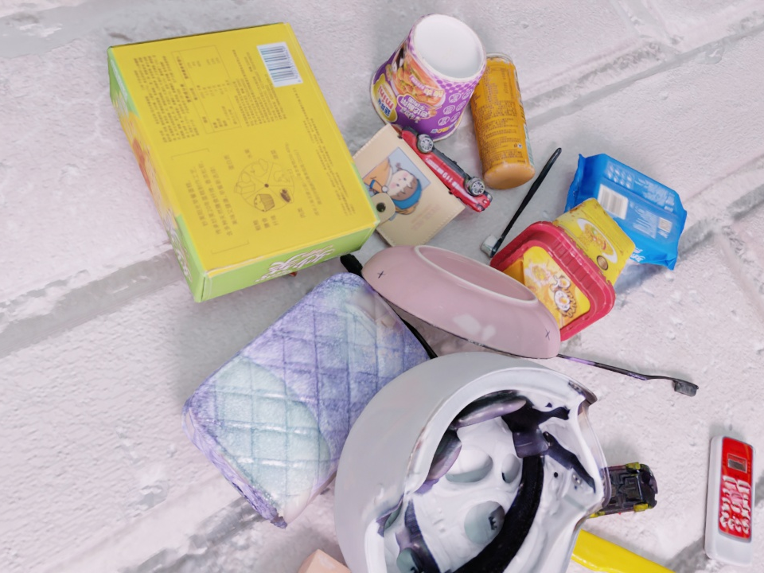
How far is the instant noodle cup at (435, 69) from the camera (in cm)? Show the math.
Opposite edges: (455, 17), (402, 128)
Actual size parallel to the image plane ≈ 13.1 cm
Size in the image = √((455 - 402)² + (128 - 17)²) = 123 px
Focal length ≈ 730 px
Depth = focal length · actual size / size in the image = 730 · 13.1 / 123 = 77.7 cm
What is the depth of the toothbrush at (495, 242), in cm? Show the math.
Opposite edges: (562, 150), (482, 252)
Actual size parallel to the image plane ≈ 14.5 cm
Size in the image = √((562 - 482)² + (252 - 150)²) = 130 px
Depth = focal length · actual size / size in the image = 730 · 14.5 / 130 = 81.4 cm
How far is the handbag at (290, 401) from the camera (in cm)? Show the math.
Opposite edges: (224, 476), (396, 314)
Actual size parallel to the image plane ≈ 20.2 cm
Size in the image = √((396 - 224)² + (476 - 314)²) = 236 px
Depth = focal length · actual size / size in the image = 730 · 20.2 / 236 = 62.5 cm
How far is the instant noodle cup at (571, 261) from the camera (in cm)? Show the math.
Opposite edges: (537, 297), (619, 225)
Actual size parallel to the image plane ≈ 11.4 cm
Size in the image = √((619 - 537)² + (297 - 225)²) = 109 px
Depth = focal length · actual size / size in the image = 730 · 11.4 / 109 = 76.3 cm
